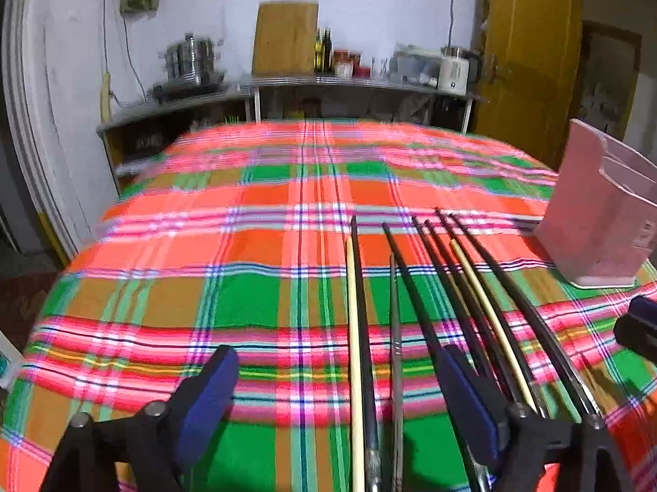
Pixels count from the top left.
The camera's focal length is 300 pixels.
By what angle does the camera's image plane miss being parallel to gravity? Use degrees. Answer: 39 deg
